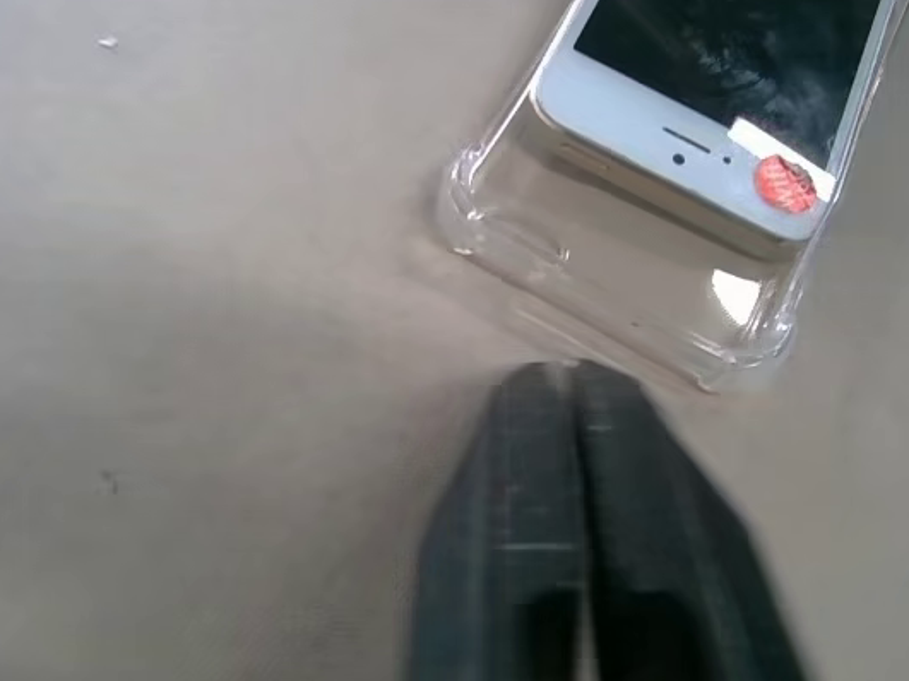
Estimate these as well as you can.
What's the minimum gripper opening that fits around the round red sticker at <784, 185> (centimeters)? Just about 1.2cm.
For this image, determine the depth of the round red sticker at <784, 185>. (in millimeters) Maybe 116mm.
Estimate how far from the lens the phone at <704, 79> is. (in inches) It's roughly 4.7in from the lens.
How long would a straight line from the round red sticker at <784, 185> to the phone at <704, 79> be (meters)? Roughly 0.024m.
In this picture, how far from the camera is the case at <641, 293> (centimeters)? It's about 11.5cm away.
